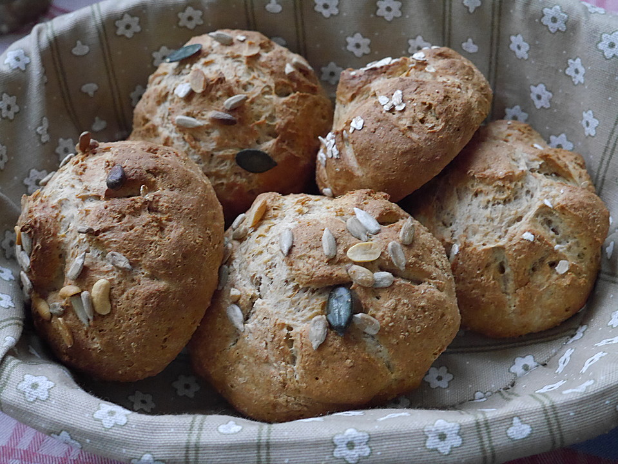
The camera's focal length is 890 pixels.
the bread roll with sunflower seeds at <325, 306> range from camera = 27.8 centimeters
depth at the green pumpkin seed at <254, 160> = 32.4 centimeters
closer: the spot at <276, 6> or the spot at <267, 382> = the spot at <267, 382>
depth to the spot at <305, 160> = 33.7 centimeters
